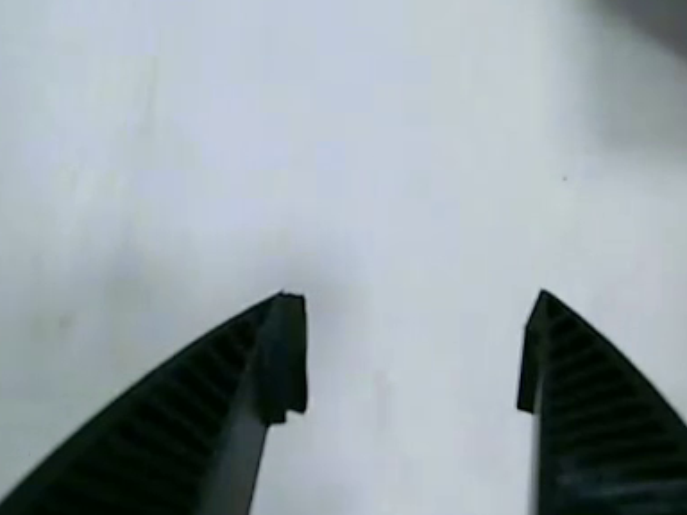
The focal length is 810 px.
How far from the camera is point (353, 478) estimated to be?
0.574 feet

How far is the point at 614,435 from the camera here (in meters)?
0.098

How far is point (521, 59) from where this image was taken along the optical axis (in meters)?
0.203

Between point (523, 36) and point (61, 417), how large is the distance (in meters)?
0.145

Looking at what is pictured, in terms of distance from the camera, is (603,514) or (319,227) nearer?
(603,514)

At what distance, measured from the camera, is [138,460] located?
9.7cm

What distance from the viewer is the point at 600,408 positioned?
10.3cm

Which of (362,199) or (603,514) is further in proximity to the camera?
(362,199)

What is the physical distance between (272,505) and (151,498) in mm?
87

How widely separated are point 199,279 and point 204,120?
4.2cm

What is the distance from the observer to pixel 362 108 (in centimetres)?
20.2

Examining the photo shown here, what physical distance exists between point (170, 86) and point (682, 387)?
0.464 ft

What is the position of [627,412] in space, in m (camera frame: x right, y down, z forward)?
(0.035, 0.019, 0.103)

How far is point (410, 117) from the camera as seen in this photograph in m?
0.200

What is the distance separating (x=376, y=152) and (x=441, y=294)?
0.128 feet

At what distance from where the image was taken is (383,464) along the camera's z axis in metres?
0.175

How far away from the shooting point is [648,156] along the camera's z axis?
0.632ft

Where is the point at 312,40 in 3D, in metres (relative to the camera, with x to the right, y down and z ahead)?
(-0.008, -0.057, 0.209)

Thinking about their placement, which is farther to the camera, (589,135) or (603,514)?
(589,135)

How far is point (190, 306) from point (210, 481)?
0.319ft

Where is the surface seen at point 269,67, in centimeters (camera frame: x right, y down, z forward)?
(-1.9, -5.0, 20.7)
